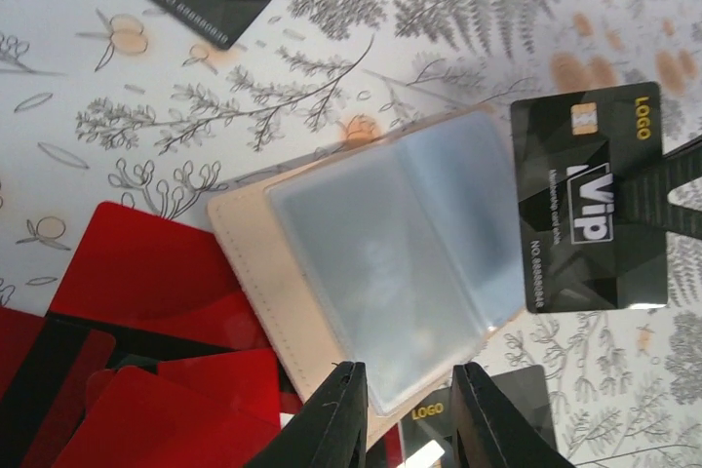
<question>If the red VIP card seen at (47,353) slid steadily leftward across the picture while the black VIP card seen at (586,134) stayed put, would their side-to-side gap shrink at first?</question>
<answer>No.</answer>
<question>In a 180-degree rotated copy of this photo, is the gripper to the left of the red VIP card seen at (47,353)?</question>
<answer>Yes.</answer>
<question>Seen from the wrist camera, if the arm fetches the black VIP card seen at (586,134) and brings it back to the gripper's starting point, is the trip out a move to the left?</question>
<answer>No.</answer>
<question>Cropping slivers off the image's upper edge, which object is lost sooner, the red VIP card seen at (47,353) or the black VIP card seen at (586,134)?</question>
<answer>The black VIP card.</answer>
